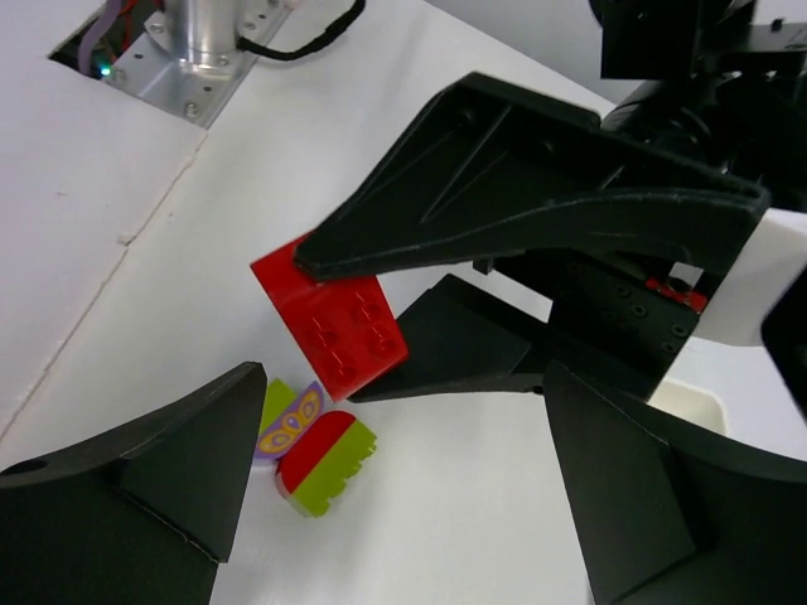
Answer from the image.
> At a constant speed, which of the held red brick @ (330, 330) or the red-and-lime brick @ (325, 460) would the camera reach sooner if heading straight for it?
the held red brick
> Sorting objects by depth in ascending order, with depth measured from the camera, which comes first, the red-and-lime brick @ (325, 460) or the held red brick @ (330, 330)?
the held red brick
